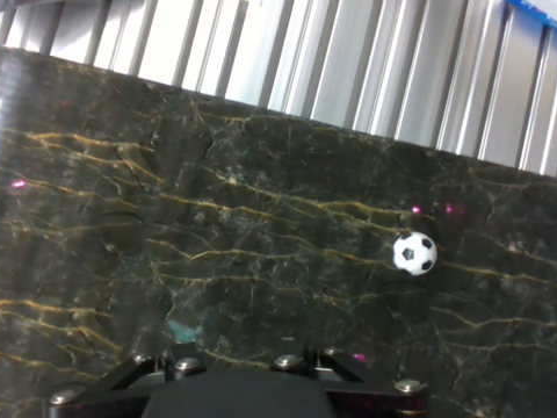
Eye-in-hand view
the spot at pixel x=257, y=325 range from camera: 45.5 cm
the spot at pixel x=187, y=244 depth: 45.3 cm
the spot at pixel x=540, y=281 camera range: 48.5 cm
